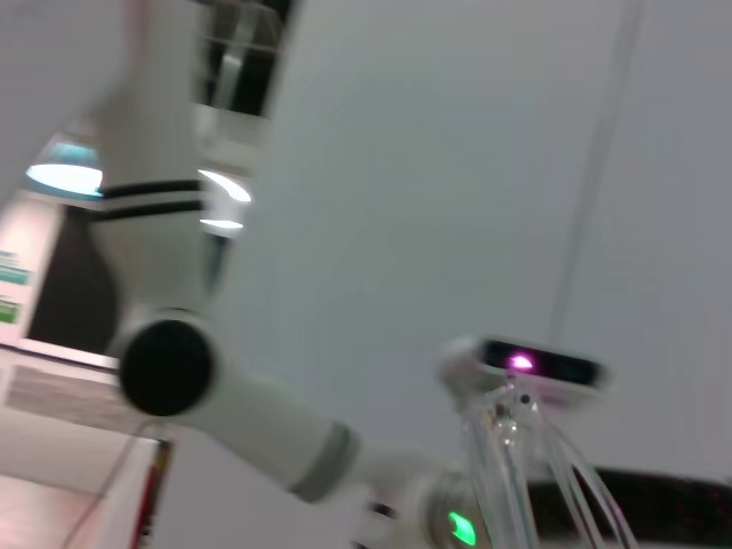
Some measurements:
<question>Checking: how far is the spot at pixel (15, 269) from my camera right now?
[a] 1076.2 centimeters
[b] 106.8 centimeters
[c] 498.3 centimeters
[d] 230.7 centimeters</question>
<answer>[c] 498.3 centimeters</answer>
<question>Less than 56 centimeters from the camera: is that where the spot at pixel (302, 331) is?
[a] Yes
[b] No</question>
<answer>[b] No</answer>
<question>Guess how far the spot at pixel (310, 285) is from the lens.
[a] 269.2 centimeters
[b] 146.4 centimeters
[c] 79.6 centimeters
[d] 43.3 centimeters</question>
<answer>[c] 79.6 centimeters</answer>
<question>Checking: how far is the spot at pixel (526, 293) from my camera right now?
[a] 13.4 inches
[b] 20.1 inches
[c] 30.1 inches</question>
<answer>[c] 30.1 inches</answer>
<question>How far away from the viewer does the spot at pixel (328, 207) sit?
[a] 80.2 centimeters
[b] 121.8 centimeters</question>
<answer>[a] 80.2 centimeters</answer>
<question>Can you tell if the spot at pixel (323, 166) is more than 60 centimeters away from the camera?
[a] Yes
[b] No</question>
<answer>[a] Yes</answer>
